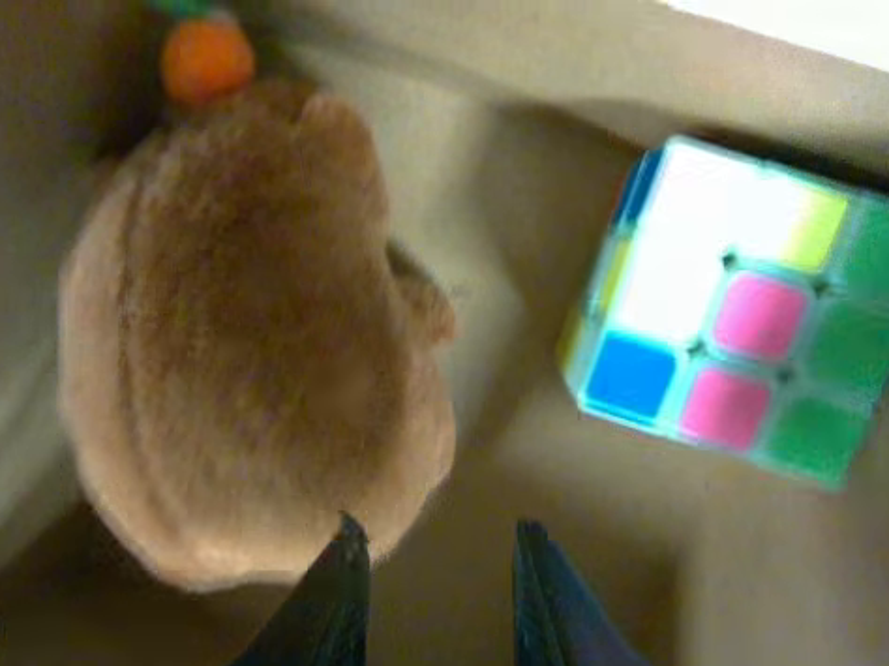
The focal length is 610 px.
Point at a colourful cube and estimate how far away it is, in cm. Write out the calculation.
Pixel: (741, 321)
Opposite edges: (708, 448), (793, 170)
Apparent size = sqrt((793 - 708)^2 + (448 - 170)^2) = 291 px
True size: about 5.8 cm
Depth = focal length * true size / apparent size = 610 * 5.8 / 291 = 12.2 cm
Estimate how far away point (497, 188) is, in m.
0.178
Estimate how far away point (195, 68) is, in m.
0.128
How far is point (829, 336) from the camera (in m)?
0.121
